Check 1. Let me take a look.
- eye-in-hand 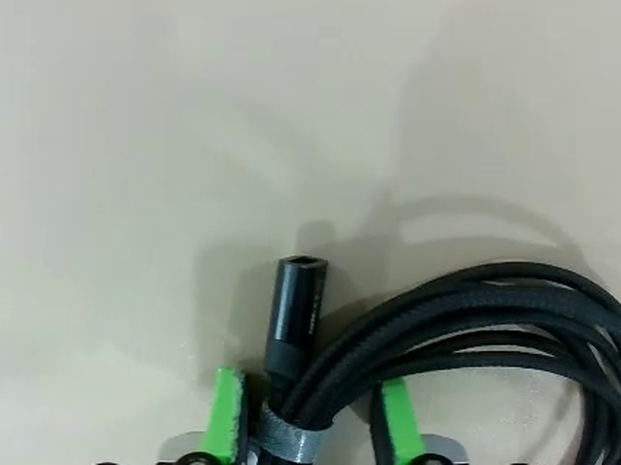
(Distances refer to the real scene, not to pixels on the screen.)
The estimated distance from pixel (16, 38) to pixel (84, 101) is 3.0 cm.
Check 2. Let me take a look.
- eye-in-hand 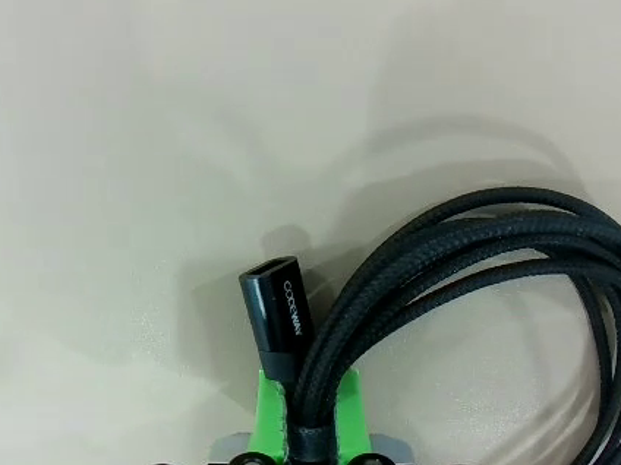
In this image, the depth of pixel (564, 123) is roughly 13.9 cm.
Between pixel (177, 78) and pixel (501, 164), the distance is 9.1 cm.
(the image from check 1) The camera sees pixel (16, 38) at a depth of 13.0 cm.
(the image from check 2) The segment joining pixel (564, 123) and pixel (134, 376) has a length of 14.9 cm.
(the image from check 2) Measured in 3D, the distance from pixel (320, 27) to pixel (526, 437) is 14.7 cm.
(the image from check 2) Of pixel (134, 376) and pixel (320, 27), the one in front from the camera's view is pixel (320, 27).
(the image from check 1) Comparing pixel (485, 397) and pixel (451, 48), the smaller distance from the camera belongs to pixel (451, 48).
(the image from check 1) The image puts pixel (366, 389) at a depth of 14.0 cm.
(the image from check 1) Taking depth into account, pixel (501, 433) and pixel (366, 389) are 5.4 cm apart.
